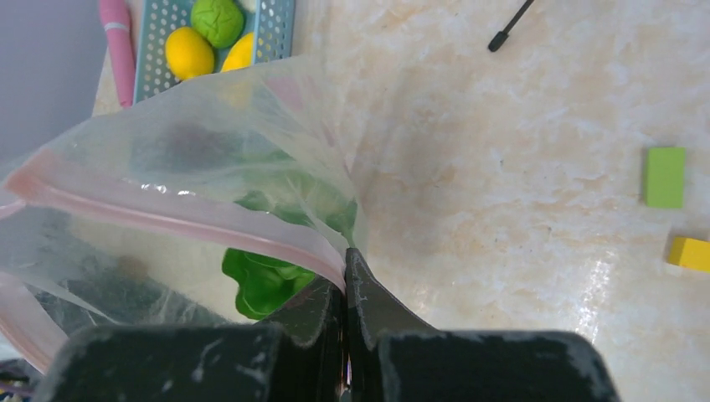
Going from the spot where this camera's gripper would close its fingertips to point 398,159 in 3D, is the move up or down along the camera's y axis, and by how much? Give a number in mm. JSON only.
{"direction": "up", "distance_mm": 73}

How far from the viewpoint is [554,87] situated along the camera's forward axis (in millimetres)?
370

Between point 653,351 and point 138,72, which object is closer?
point 653,351

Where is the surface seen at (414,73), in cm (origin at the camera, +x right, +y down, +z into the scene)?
(7.1, -15.5, 43.0)

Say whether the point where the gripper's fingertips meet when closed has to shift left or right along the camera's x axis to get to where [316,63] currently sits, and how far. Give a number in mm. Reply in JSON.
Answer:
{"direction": "left", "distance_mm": 47}

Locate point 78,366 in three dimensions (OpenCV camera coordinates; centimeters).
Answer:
(-2.4, 1.4, 3.1)

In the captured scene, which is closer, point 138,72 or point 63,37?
point 138,72

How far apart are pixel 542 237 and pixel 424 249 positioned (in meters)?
0.123

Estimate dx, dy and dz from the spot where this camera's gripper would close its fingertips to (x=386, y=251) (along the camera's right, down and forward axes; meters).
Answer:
(0.041, 0.037, 0.284)

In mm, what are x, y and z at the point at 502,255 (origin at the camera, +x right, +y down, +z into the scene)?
(156, 55, 382)

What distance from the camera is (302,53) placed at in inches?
19.51

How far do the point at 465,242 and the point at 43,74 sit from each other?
2.549ft

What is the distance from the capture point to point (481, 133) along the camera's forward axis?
0.397 metres

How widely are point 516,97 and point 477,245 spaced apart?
6.45 inches

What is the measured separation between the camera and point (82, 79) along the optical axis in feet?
2.290

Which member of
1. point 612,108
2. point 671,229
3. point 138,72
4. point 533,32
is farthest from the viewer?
point 138,72

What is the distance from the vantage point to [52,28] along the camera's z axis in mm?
639

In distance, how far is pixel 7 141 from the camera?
24.74 inches

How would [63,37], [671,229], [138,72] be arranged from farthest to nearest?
1. [63,37]
2. [138,72]
3. [671,229]

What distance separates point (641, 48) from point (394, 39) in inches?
9.95

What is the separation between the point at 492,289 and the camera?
0.384 m

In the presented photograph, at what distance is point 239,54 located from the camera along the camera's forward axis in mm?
465

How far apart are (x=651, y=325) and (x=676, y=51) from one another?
254 mm

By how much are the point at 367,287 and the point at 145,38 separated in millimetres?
566

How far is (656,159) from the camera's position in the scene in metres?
0.321

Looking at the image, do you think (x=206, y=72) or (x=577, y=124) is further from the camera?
(x=206, y=72)

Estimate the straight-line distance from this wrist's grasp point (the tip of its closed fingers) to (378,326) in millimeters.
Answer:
74
